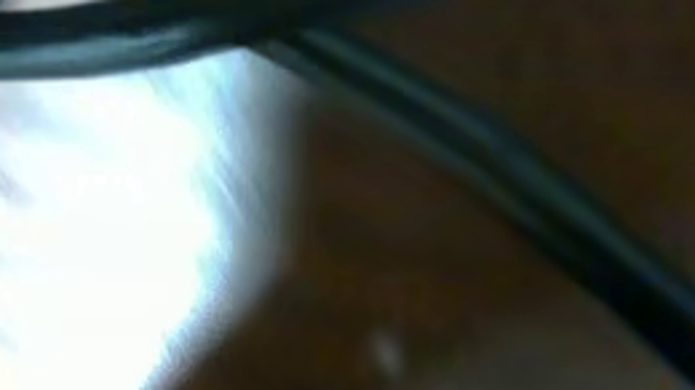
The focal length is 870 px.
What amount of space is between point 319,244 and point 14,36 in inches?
1.18

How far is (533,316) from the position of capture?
7.4cm

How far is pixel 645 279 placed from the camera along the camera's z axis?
2.74 inches

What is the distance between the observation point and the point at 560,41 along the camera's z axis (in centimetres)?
6.5

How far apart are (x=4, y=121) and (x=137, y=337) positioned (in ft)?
0.08

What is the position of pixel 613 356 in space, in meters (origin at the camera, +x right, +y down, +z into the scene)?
(0.020, 0.013, 0.075)

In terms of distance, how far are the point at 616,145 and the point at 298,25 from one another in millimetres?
24

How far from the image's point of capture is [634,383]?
75 millimetres

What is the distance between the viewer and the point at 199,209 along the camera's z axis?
0.245ft

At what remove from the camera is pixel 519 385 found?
77mm

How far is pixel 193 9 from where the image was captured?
6.3cm

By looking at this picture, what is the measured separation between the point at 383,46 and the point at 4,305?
4.6 centimetres

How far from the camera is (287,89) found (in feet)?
0.23

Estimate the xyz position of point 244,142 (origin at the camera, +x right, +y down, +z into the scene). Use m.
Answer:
(-0.009, -0.004, 0.071)

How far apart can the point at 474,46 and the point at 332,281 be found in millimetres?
23

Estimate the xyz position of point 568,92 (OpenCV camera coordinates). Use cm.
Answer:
(1.5, -0.7, 6.6)

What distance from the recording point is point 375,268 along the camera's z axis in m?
0.07

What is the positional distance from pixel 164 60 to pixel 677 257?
40 mm
